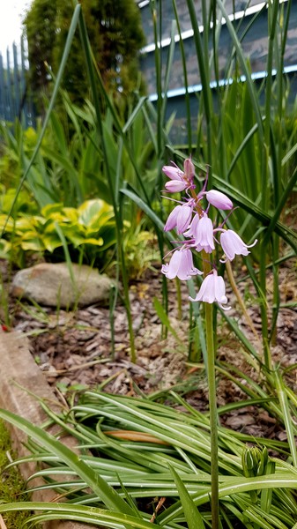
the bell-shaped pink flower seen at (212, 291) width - 22 mm
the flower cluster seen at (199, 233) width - 55 mm
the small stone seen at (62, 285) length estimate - 154 mm
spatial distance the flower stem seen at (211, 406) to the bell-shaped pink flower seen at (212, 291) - 82 mm
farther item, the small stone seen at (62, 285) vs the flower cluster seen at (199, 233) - The small stone
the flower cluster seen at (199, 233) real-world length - 91 mm
